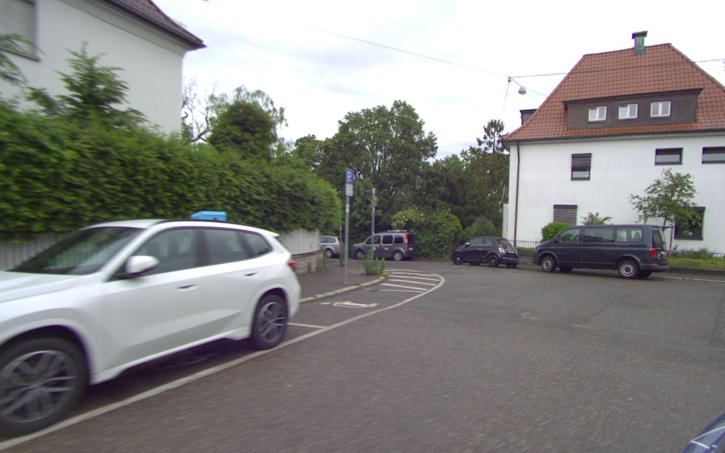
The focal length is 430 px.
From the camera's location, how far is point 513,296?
999 centimetres

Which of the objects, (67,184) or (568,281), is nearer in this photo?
(67,184)

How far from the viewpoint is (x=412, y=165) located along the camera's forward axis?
3066cm

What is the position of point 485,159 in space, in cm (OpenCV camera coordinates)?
(1667, -882, 5787)

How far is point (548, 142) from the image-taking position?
2440 cm

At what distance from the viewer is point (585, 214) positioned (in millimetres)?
23572

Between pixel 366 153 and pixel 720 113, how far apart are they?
19.6 m

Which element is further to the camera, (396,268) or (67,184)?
(396,268)

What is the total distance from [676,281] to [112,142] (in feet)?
55.2

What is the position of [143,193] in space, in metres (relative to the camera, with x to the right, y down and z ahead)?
(-4.36, -0.64, 8.46)

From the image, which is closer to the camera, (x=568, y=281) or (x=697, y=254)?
(x=568, y=281)

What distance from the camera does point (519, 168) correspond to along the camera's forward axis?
82.3 ft

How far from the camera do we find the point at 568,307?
330 inches

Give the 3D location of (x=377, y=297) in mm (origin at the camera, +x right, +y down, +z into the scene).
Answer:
(355, 1631, 10122)

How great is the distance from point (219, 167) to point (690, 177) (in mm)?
20932

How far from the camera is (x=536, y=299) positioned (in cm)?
951

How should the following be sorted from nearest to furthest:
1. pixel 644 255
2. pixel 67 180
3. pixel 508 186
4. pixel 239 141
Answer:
pixel 67 180, pixel 239 141, pixel 644 255, pixel 508 186

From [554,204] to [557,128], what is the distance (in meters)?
4.14

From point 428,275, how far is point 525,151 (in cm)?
1390

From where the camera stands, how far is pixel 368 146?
32514 mm

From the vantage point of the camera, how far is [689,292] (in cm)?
1105

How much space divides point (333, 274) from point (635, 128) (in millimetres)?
18470

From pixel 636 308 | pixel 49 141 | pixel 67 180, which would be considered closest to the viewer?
pixel 49 141
